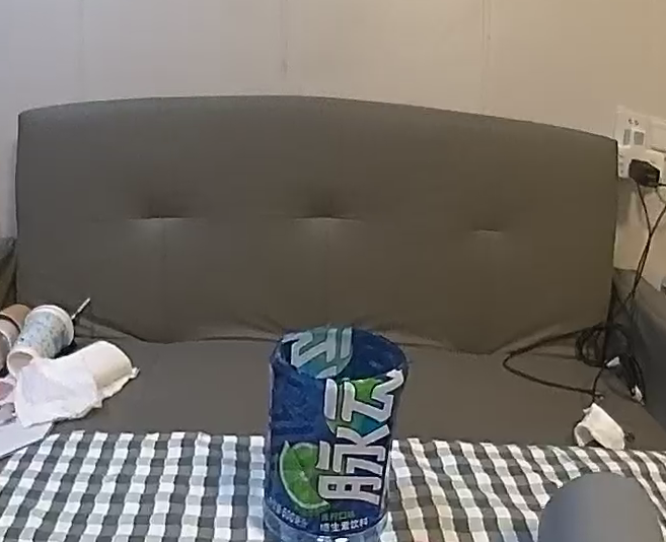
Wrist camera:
is the camera less than 20 inches away from the grey sofa @ (286, 287)
Return a boolean.
False

Can you tell if the blue cut-off drink bottle @ (337, 439) is more than 5 inches away from the camera? Return a boolean.
True

please estimate depth for pixel (253, 531)
Roughly is fine.
13 inches, roughly.

